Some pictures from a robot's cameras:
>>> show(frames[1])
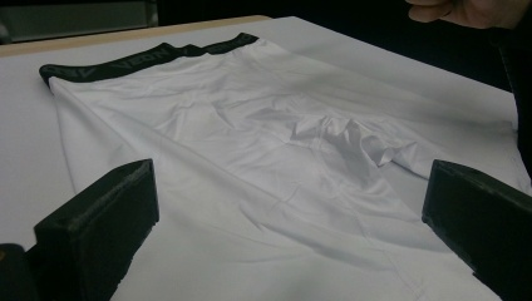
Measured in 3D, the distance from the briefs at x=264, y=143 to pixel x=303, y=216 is 8.5 cm.
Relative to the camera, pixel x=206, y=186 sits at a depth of 20.8 cm.
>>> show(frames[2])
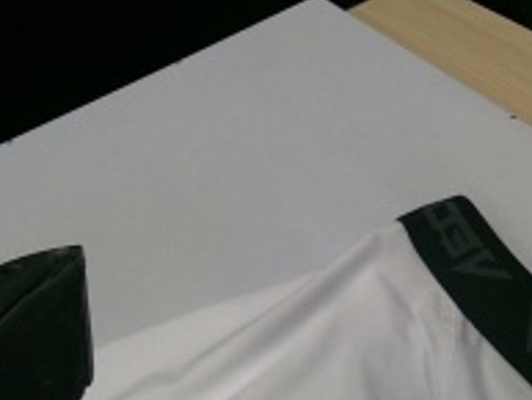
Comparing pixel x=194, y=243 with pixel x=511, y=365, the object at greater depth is pixel x=194, y=243.
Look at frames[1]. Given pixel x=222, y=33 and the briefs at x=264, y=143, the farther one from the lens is pixel x=222, y=33.
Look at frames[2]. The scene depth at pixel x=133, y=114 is 40.8 cm.
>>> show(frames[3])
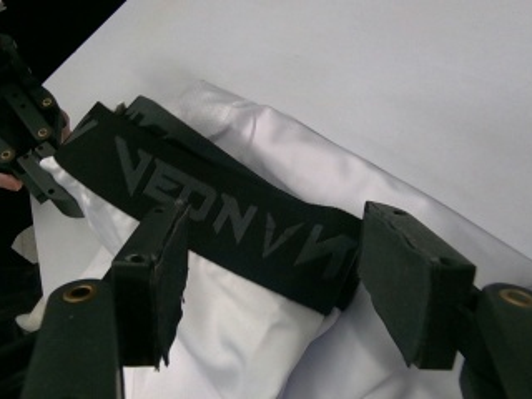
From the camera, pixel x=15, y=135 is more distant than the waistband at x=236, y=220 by 3.8 cm.
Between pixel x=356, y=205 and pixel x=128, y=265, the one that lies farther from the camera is pixel x=356, y=205.
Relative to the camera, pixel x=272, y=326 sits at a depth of 14.7 cm.
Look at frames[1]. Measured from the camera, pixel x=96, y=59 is 34.2 cm away.
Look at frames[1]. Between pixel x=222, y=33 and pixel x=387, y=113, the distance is 32.5 cm.
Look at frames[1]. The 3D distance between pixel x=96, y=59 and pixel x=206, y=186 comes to 25.9 cm.
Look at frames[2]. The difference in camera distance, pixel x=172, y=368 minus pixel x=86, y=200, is -9.4 cm.
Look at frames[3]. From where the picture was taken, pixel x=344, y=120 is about 20.0 cm away.
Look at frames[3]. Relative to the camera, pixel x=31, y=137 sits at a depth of 19.6 cm.
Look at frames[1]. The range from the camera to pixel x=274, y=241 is 18.1 cm.
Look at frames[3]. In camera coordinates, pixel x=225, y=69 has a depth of 28.4 cm.
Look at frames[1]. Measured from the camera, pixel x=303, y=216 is 20.0 cm away.
